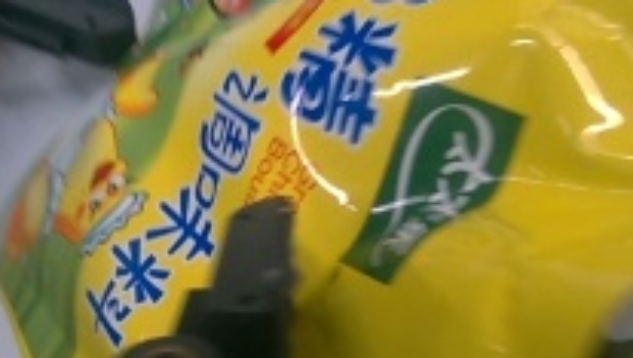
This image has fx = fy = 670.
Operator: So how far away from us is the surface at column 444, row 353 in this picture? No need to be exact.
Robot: 8 centimeters
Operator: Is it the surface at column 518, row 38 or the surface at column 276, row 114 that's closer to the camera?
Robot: the surface at column 518, row 38
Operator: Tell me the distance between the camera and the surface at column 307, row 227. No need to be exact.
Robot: 10 centimeters
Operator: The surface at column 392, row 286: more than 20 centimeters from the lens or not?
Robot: no
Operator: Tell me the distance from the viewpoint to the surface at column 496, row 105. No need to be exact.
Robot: 9 centimeters
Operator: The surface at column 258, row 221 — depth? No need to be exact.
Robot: 10 centimeters
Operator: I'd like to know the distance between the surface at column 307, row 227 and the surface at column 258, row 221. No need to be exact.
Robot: 1 centimeter
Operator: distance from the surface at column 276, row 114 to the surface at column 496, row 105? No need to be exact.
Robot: 4 centimeters
